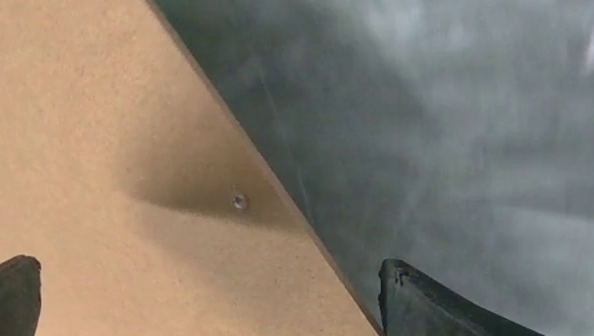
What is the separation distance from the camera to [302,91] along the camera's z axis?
0.17 metres

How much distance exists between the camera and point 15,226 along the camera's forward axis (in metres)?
0.20

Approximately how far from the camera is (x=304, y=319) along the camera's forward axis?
16.2cm

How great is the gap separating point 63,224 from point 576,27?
158mm

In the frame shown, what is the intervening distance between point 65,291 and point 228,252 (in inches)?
3.58

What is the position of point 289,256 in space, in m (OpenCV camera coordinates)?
(-0.002, 0.023, 0.151)

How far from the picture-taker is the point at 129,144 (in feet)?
0.50

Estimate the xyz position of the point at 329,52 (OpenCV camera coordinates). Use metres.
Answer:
(0.008, -0.031, 0.162)

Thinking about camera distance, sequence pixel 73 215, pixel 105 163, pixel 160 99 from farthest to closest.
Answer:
1. pixel 73 215
2. pixel 105 163
3. pixel 160 99

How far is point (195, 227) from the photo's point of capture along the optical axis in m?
0.16

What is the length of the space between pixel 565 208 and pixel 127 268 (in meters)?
0.13

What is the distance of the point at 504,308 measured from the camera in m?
0.18

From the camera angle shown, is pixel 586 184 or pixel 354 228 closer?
pixel 586 184

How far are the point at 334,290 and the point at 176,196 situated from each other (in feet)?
0.16

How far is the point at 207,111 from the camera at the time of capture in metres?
0.14

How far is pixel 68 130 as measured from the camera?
0.526 ft

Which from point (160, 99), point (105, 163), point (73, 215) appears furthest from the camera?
point (73, 215)

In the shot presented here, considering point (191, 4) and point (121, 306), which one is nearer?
point (191, 4)

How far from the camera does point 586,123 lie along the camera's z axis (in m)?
0.15

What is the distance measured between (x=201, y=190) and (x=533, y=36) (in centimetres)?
8.8

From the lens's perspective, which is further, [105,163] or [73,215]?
[73,215]

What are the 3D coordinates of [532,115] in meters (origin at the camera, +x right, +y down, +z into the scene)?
(0.058, -0.013, 0.152)
